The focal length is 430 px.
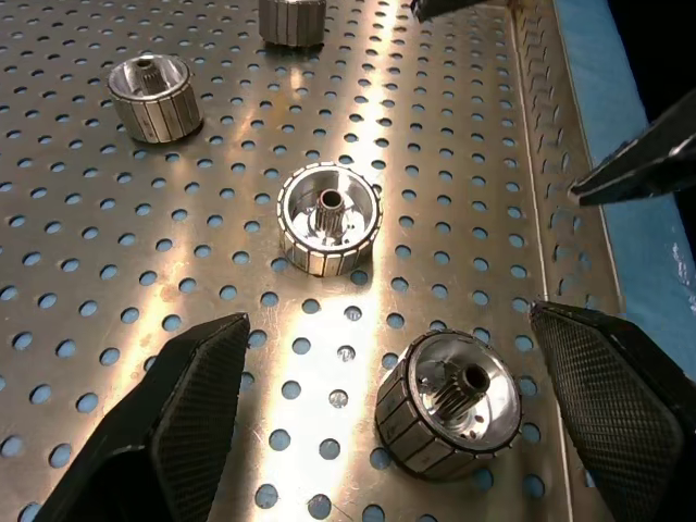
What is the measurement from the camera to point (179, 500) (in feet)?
0.210

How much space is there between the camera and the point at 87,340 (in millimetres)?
131

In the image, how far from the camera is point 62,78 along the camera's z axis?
209 millimetres

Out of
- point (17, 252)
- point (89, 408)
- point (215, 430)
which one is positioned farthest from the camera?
point (17, 252)

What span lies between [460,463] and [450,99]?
174mm

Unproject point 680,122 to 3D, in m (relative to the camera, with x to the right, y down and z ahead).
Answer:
(0.063, -0.027, 0.080)

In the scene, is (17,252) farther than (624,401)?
Yes

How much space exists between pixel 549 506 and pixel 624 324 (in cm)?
6.4

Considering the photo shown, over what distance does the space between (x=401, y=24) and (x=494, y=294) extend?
0.184 metres

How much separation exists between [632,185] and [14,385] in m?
0.167

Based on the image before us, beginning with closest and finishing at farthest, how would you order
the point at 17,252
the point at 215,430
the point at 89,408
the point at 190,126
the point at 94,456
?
1. the point at 94,456
2. the point at 215,430
3. the point at 89,408
4. the point at 17,252
5. the point at 190,126

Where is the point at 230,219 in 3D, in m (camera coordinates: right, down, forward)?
(-0.045, -0.017, 0.164)

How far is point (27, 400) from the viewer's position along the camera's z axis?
0.120 m

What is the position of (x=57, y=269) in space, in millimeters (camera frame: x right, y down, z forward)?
(-100, 2, 146)

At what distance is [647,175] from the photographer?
0.083m

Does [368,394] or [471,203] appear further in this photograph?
[471,203]

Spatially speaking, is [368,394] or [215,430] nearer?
[215,430]

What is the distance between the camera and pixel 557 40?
0.194 meters

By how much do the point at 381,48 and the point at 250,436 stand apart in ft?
0.687

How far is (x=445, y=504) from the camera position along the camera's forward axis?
11.3 cm

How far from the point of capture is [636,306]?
13.6 centimetres

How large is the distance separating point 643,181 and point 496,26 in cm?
21.8

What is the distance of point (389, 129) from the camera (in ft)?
0.653
